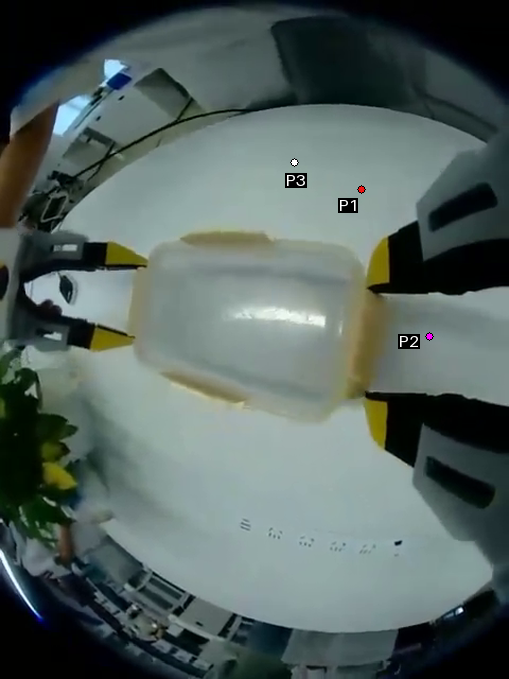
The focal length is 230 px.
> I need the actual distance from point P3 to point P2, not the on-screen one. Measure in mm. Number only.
231
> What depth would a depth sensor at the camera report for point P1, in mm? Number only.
171
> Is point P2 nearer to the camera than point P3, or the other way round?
point P2
